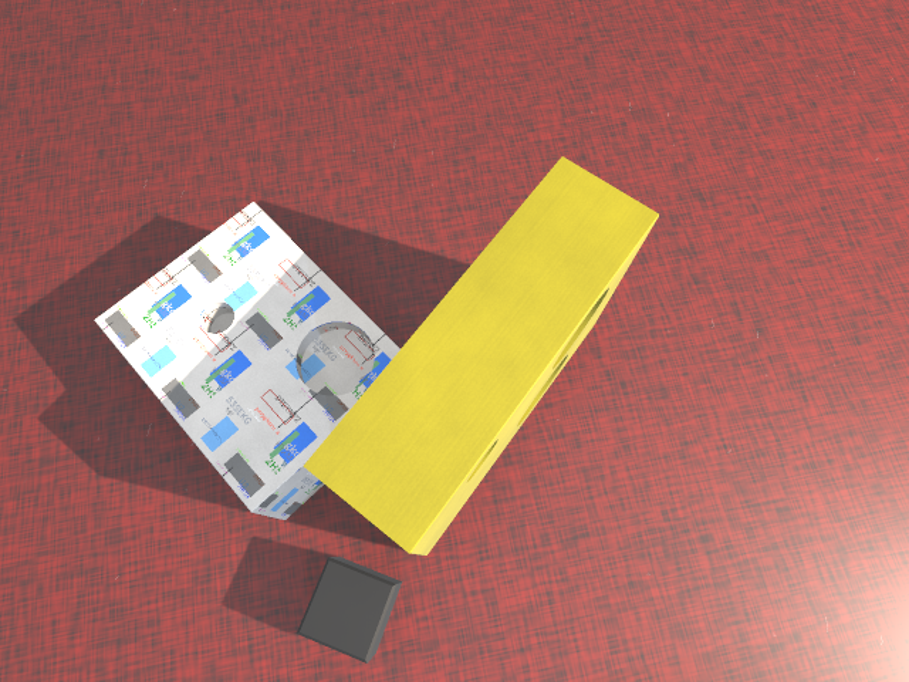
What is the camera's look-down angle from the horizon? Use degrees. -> 70°.
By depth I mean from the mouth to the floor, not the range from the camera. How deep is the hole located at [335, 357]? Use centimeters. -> 1.1 centimeters.
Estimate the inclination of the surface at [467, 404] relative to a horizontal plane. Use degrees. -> 0°.
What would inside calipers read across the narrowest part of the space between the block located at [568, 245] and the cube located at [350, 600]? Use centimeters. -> 1.8 centimeters.
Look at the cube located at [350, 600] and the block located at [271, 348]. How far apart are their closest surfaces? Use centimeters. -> 3.8 centimeters.
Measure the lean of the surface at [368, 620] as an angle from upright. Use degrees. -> 90°.
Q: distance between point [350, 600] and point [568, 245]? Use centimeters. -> 20.0 centimeters.
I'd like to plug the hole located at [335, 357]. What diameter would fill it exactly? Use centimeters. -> 4.1 centimeters.
